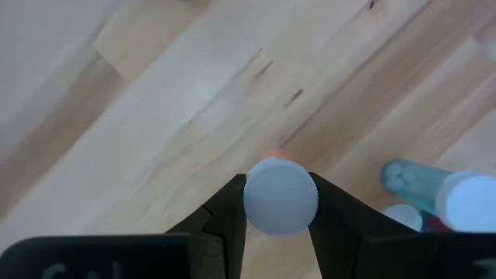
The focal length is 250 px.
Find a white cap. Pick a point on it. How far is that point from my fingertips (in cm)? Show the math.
Where the fingertips would meet: pixel (273, 186), depth ≈ 11.0 cm
White cap: pixel (280, 196), depth ≈ 8.3 cm
Ahead = object depth − fingertip depth = 8.3 − 11.0 = -2.7 cm
Right of the fingertips ≈ 0.0 cm
Down from the fingertips ≈ -0.1 cm
Total distance = √(ahead² + right² + down²) = √((-2.7)² + 0.0² + (-0.1)²) = 2.7 cm
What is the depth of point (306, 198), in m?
0.084
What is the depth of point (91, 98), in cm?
16.7
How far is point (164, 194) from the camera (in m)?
0.170
